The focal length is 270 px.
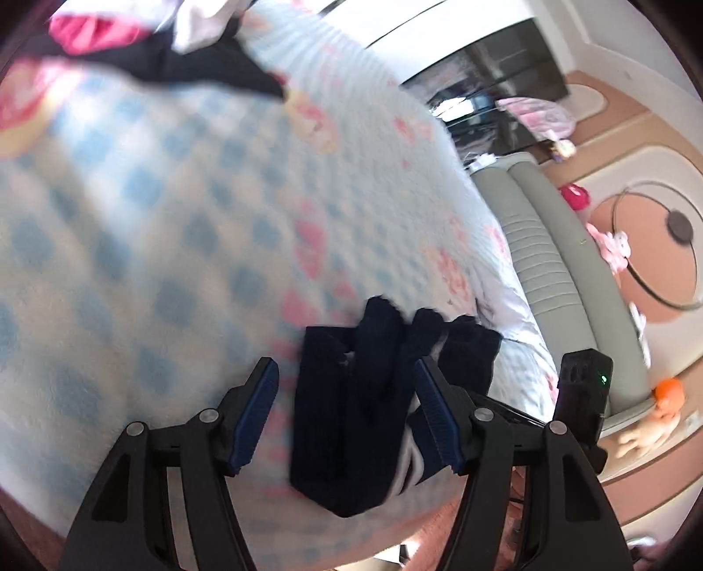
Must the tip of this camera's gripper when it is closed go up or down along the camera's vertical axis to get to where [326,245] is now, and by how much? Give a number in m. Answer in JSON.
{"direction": "up", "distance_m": 0.065}

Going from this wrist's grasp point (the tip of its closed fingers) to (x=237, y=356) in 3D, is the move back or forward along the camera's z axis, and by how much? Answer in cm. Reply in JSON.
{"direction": "back", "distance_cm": 3.2}

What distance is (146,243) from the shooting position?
79 millimetres

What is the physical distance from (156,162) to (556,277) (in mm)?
1256

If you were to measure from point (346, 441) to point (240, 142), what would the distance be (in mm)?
174

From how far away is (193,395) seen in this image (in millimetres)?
79

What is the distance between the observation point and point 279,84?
0.728 feet

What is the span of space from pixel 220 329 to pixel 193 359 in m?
0.017

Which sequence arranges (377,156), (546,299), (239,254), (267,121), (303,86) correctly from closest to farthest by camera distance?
(239,254) < (267,121) < (303,86) < (377,156) < (546,299)

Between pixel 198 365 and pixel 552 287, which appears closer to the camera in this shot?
pixel 198 365

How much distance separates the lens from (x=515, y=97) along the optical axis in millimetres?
1426

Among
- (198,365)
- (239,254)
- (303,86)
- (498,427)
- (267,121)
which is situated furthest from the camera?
(303,86)

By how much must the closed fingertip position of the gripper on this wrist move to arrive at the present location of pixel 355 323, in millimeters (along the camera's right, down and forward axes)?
(7, -15, 41)

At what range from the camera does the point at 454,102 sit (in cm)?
171.5

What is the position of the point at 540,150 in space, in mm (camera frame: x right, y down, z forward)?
(1333, -964, 1307)

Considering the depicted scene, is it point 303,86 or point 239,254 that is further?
point 303,86

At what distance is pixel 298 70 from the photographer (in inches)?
11.26

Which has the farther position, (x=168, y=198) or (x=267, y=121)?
(x=267, y=121)

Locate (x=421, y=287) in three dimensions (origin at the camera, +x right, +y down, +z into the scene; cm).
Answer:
(8.3, -0.5, 29.1)

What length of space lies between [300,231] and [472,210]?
0.845m

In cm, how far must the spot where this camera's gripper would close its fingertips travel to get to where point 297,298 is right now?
4.0

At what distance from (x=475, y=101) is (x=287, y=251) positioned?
2.448 metres

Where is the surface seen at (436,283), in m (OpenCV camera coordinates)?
(0.118, -0.010, 0.340)

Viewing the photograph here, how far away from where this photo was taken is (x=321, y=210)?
0.188m

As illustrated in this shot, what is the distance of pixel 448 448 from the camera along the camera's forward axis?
67 mm

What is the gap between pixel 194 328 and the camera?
0.287 feet
